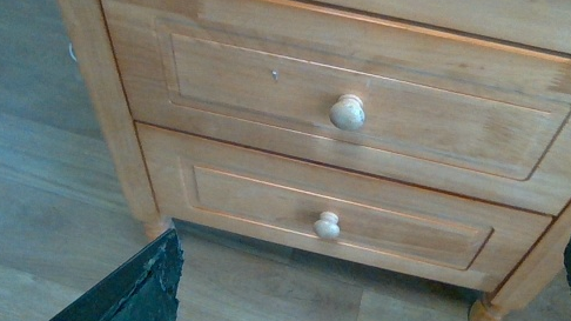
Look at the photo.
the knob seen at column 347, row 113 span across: 2 centimeters
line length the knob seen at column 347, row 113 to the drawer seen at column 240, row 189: 17 centimeters
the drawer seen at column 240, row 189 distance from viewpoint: 45 centimeters
